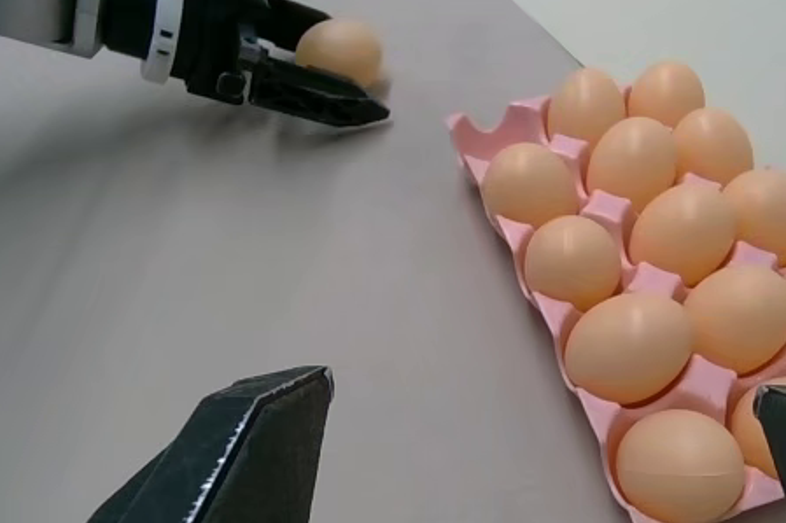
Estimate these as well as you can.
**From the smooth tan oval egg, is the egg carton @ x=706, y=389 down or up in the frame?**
down

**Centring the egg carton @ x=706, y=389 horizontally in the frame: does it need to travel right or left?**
left

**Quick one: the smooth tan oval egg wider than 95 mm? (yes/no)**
no

